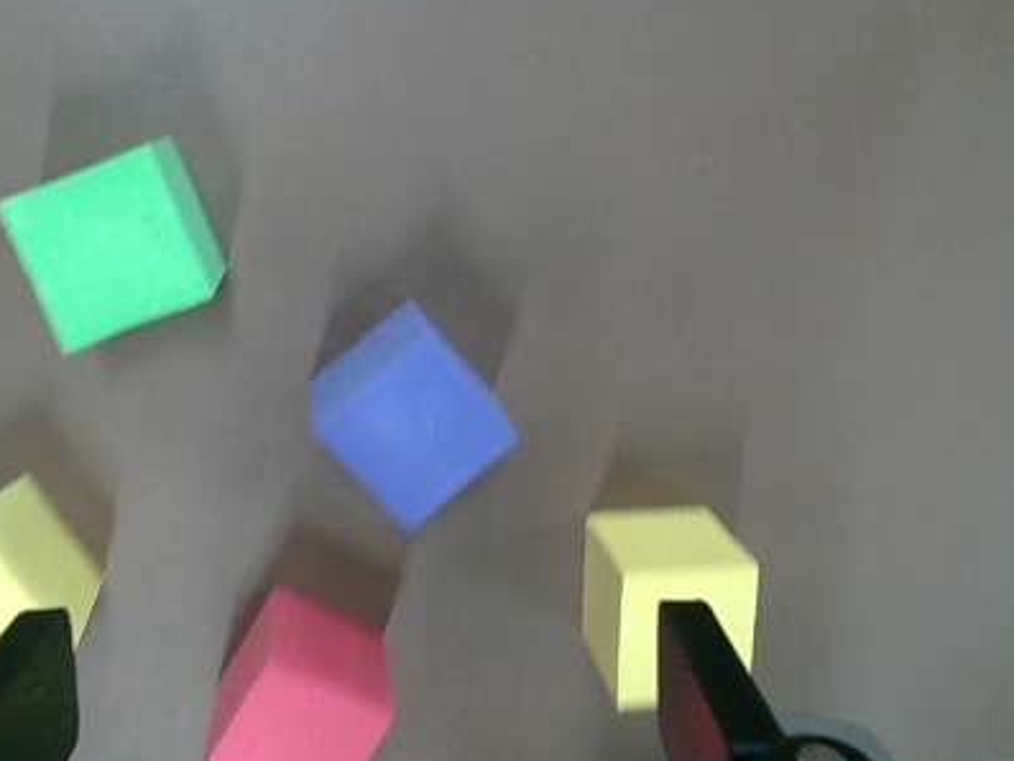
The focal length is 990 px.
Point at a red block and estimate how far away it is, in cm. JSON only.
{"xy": [305, 693], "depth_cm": 40.5}
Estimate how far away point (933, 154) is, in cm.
46.0
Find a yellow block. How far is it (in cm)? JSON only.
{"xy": [8, 557], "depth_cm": 38.6}
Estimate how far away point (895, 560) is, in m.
0.499
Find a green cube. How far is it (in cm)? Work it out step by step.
Position in the image: (116, 246)
Edges: (85, 169), (145, 322)
Size in pixels = √((145 - 85)² + (322 - 169)²) = 164 px
Actual size ≈ 6.0 cm
Depth = focal length × actual size / size in pixels = 990 × 6.0 / 164 = 36.2 cm
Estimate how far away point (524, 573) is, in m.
0.475
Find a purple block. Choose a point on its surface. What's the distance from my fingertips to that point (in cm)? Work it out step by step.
Where the fingertips would meet: pixel (367, 622), depth ≈ 16.4 cm
Purple block: pixel (407, 417), depth ≈ 39.0 cm
Forward = object depth - fingertip depth = 39.0 - 16.4 = 22.6 cm
Right of the fingertips ≈ 0.1 cm
Down from the fingertips ≈ 0.1 cm
Straight-line distance = √(forward² + right² + down²) = √(22.6² + 0.1² + 0.1²) = 22.6 cm
